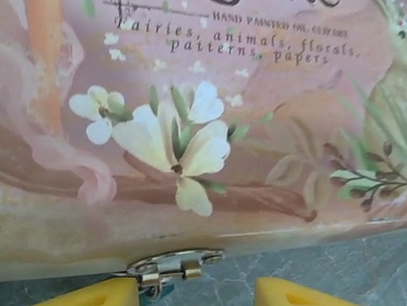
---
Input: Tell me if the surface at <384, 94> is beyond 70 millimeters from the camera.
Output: Yep.
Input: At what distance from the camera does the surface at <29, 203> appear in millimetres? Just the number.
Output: 79
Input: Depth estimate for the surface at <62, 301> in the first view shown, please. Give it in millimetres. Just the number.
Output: 78
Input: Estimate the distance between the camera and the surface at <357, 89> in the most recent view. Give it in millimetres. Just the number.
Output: 123
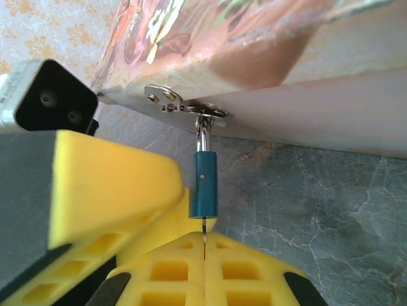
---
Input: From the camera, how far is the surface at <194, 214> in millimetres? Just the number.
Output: 91
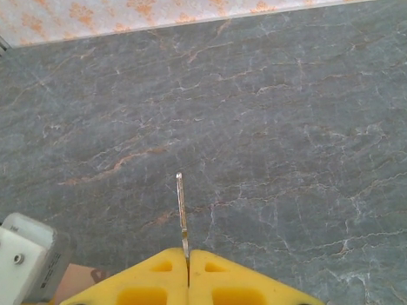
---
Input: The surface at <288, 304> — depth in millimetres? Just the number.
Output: 66
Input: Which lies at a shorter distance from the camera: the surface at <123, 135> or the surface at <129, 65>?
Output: surface at <123, 135>
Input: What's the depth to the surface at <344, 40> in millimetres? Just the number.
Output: 445
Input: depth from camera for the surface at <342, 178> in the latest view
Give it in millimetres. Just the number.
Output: 355
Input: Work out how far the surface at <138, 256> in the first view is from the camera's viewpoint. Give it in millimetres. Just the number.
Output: 90
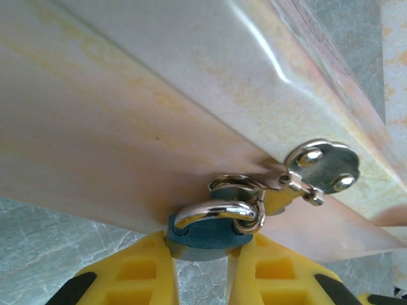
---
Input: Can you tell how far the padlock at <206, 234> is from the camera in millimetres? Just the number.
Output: 75
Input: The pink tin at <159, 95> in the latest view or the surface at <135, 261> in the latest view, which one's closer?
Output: pink tin at <159, 95> in the latest view
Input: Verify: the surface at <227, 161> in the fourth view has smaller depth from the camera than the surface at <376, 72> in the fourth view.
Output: Yep.
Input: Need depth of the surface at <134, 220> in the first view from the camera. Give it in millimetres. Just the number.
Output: 86
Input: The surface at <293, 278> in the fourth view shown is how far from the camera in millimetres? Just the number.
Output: 63
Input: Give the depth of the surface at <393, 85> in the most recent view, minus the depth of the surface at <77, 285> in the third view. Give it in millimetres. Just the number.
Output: 275
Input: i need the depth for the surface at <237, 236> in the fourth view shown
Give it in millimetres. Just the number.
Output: 76
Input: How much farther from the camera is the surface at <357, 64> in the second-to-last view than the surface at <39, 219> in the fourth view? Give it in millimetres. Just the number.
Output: 273
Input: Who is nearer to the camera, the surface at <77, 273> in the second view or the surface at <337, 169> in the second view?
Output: surface at <77, 273> in the second view
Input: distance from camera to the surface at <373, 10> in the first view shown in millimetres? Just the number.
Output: 139
